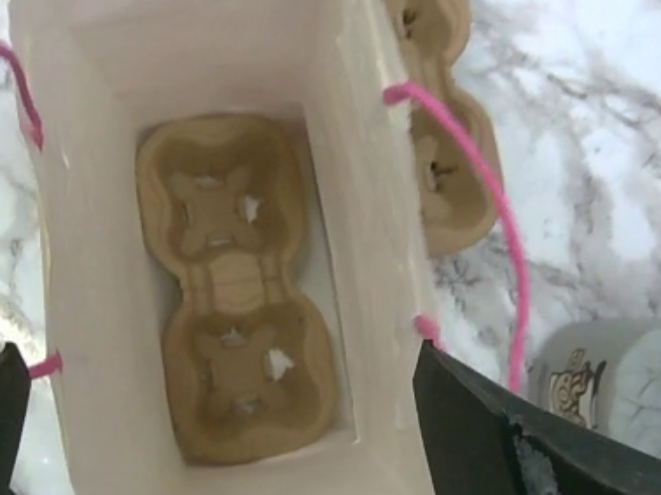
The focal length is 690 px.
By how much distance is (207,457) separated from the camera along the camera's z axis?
0.403m

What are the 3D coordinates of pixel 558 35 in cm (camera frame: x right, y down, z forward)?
(16.0, -15.0, 51.5)

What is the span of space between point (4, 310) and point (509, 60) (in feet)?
1.316

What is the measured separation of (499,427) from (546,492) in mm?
16

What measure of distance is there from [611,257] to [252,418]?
0.887 feet

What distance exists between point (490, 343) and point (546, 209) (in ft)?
0.334

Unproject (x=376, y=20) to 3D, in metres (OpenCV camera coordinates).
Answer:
(0.015, -0.076, 0.236)

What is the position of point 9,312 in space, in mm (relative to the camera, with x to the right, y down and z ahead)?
(-228, 46, 463)

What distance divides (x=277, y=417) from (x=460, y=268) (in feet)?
0.538

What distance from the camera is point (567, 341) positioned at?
453mm

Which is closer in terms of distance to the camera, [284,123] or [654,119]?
[284,123]

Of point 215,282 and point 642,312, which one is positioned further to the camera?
point 642,312

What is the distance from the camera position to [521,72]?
1.673 ft

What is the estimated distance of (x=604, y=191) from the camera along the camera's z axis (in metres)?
0.503

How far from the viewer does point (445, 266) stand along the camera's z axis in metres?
0.489

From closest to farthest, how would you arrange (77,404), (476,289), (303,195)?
(77,404) → (303,195) → (476,289)

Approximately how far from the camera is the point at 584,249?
0.497 metres

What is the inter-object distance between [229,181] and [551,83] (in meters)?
0.238

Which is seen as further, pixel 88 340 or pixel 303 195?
pixel 303 195

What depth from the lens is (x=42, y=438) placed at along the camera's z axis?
454mm

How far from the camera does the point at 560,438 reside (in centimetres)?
9.8

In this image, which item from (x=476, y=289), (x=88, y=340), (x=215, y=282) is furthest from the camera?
(x=476, y=289)

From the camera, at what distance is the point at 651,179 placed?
0.507m
